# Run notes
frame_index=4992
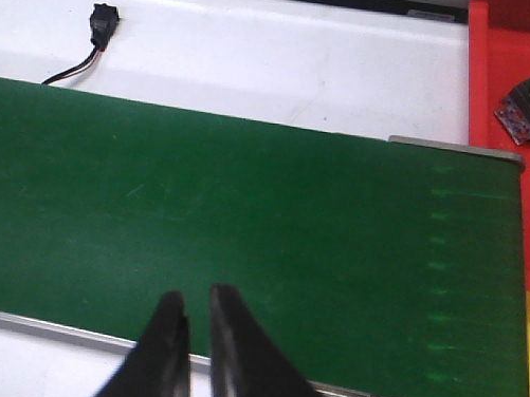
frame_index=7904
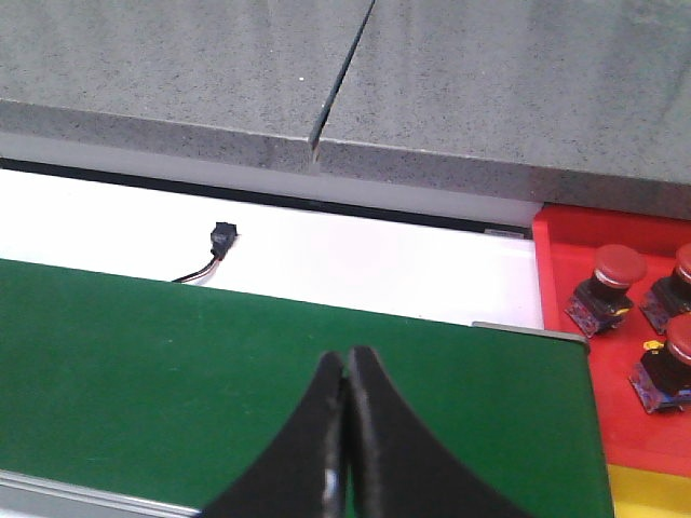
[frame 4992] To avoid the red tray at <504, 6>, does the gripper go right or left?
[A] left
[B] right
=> A
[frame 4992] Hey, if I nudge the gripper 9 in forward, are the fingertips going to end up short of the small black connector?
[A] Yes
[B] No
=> A
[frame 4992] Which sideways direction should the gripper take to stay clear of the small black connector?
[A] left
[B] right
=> B
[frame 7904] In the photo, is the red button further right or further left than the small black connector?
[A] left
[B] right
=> B
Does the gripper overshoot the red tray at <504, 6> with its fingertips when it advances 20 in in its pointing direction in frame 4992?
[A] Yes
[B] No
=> A
